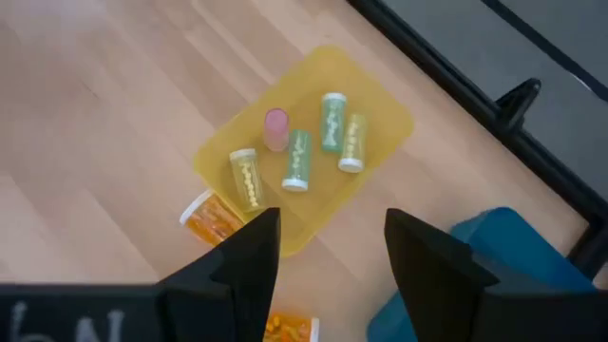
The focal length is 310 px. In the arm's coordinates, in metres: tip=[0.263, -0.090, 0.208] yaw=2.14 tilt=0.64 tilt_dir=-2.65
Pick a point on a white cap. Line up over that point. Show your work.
White cap: pixel (349, 164)
Where the gripper would land: (301, 248)
Gap right in the image ≈ 0.049 m
Gap up in the image ≈ 0.085 m
Image right, in the arm's axes = (cos(yaw), sin(yaw)) = (cos(2.14), sin(2.14)) = (-0.539, 0.842)
Image up, in the arm's axes = (-sin(yaw), cos(yaw)) = (-0.842, -0.539)
Move = gap right × image right + gap up × image up = 0.049 × (-0.539, 0.842) + 0.085 × (-0.842, -0.539) = (-0.098, -0.005) m
New position = tip + move = (0.263, -0.090) + (-0.098, -0.005) = (0.165, -0.095) m
Distance to move = √((-0.098)² + (-0.005)²) = 0.098 m
Lined up before moving (within 0.02 m)? 0.098 ≥ 0.02, so no
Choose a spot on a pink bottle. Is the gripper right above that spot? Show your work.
Pink bottle: pixel (277, 119)
Where the gripper would land: (301, 248)
Gap right in the image ≈ -0.025 m
Gap up in the image ≈ 0.112 m
Image right, in the arm's axes = (cos(yaw), sin(yaw)) = (cos(2.14), sin(2.14)) = (-0.539, 0.842)
Image up, in the arm's axes = (-sin(yaw), cos(yaw)) = (-0.842, -0.539)
Move = gap right × image right + gap up × image up = -0.025 × (-0.539, 0.842) + 0.112 × (-0.842, -0.539) = (-0.081, -0.081) m
New position = tip + move = (0.263, -0.090) + (-0.081, -0.081) = (0.182, -0.171) m
Distance to move = √((-0.081)² + (-0.081)²) = 0.115 m
Lined up (within 0.02 m)? 0.115 ≥ 0.02, so no
